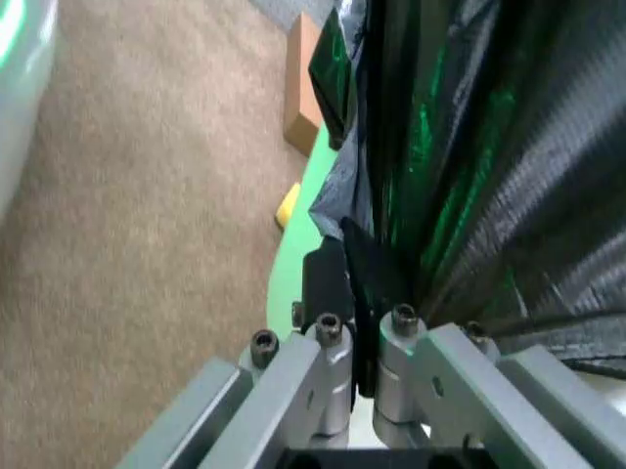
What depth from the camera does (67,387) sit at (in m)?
0.282

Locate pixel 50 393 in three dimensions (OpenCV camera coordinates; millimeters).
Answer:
(-224, 102, 273)

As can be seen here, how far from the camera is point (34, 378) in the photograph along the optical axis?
10.65 inches

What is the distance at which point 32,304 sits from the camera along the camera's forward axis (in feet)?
0.945

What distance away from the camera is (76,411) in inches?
11.01

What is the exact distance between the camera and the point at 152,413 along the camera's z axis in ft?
1.037

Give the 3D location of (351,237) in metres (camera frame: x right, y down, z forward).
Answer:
(0.017, 0.000, 0.125)

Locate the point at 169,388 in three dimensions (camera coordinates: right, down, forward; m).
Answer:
(-0.147, 0.121, 0.334)

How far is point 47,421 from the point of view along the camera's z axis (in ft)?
0.873

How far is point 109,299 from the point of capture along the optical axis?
32.8cm

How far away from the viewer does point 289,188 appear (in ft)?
1.918

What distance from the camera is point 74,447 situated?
0.271 metres
